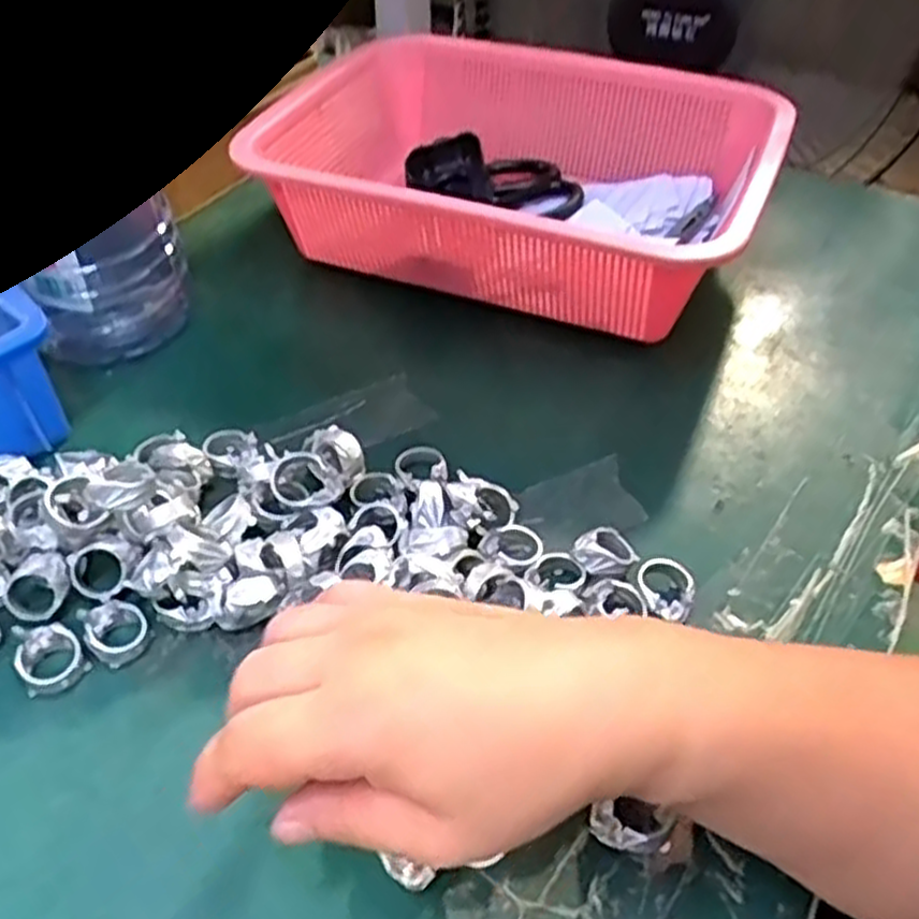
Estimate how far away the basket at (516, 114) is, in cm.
52.7
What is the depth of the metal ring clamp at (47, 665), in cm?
33.7
